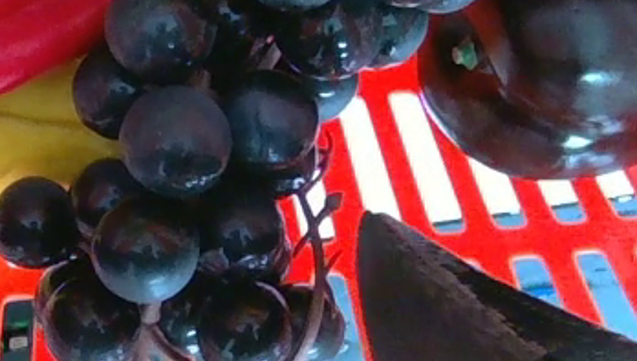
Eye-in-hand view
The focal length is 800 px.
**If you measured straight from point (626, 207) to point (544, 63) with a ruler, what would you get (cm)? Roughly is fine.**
5 cm

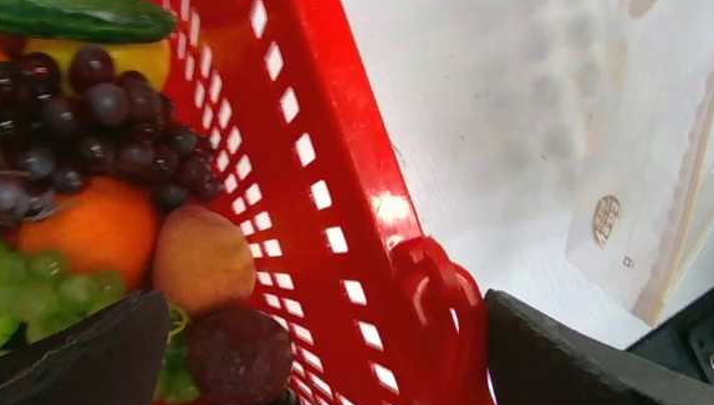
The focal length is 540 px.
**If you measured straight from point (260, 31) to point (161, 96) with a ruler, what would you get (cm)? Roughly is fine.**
14 cm

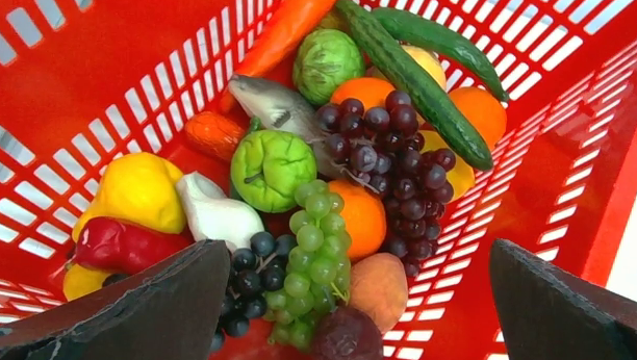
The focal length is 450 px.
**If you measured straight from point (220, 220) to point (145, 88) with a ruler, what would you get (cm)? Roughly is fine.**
12 cm

